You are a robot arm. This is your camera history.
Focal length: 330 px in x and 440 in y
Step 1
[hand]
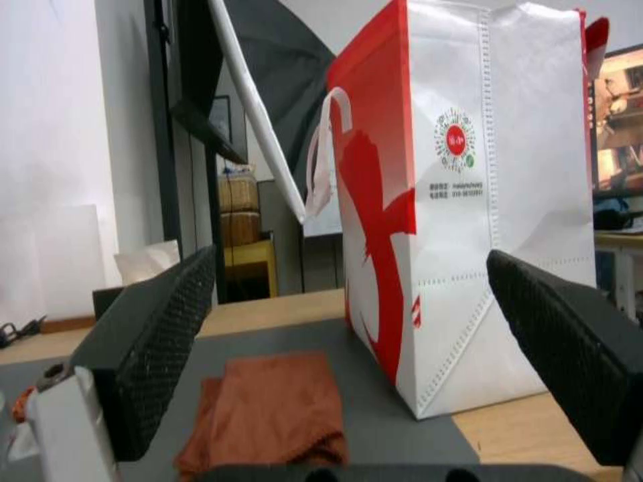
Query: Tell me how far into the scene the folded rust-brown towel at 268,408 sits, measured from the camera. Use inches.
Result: 11.9 inches
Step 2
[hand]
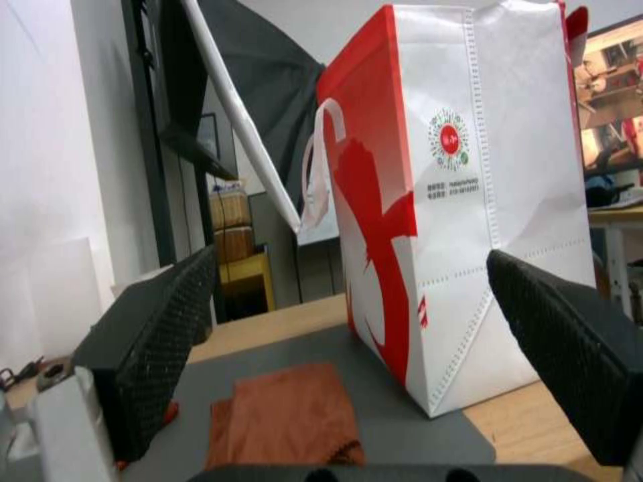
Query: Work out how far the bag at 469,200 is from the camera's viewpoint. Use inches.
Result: 12.1 inches
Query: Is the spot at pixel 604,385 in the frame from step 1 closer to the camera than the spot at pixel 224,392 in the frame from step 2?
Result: yep
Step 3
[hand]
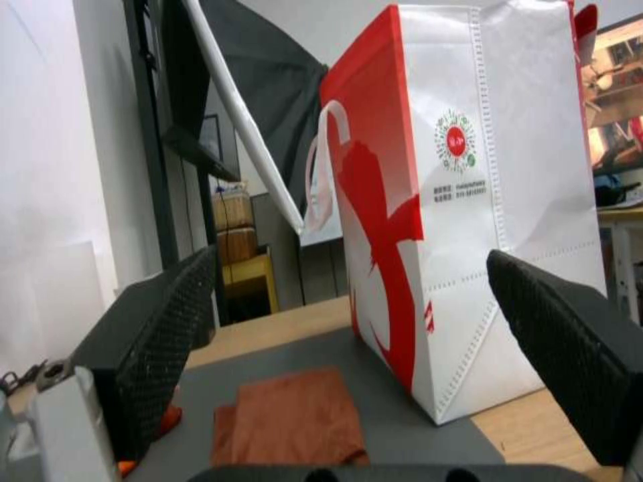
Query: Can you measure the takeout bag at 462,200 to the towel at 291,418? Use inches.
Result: 9.0 inches
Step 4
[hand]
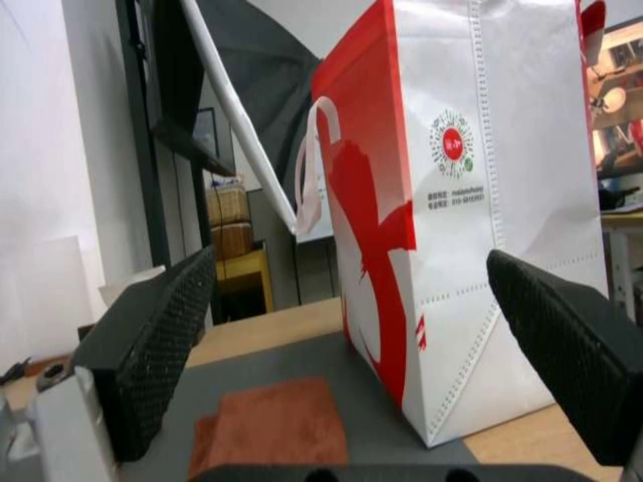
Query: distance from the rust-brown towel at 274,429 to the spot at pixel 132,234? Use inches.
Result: 32.8 inches
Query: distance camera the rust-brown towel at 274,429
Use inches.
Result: 12.2 inches
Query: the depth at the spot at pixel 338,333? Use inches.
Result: 23.4 inches
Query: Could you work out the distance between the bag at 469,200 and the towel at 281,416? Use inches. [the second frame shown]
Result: 9.4 inches
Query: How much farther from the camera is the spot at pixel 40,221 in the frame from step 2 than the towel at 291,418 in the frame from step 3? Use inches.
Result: 19.9 inches
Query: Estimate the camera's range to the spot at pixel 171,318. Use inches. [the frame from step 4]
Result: 3.5 inches
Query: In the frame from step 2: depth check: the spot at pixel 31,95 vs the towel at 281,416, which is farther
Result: the spot at pixel 31,95
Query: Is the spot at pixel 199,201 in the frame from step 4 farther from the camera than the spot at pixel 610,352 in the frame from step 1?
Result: yep
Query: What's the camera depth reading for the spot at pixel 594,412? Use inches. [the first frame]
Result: 3.1 inches
